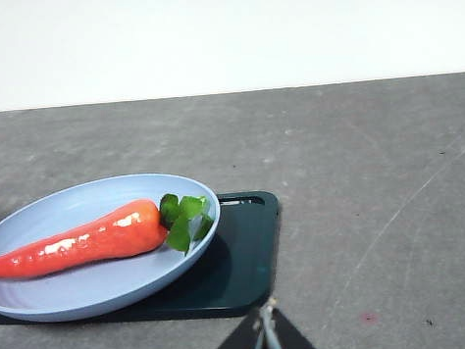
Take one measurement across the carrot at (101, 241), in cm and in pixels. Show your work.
Real size ≈ 11.4 cm
Edges: (16, 277), (159, 218)
Size in pixels = √((159 − 16)² + (277 − 218)²) = 155 px
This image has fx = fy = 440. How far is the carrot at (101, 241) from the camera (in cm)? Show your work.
Distance from the camera = focal length × real size / size in pixels = 440 × 11.4 / 155 = 32.4 cm
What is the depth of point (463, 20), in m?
0.633
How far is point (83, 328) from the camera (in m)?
0.306
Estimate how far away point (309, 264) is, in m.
0.336
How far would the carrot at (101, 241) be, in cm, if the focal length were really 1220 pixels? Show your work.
Distance from the camera = focal length × real size / size in pixels = 1220 × 11.4 / 155 = 89.7 cm
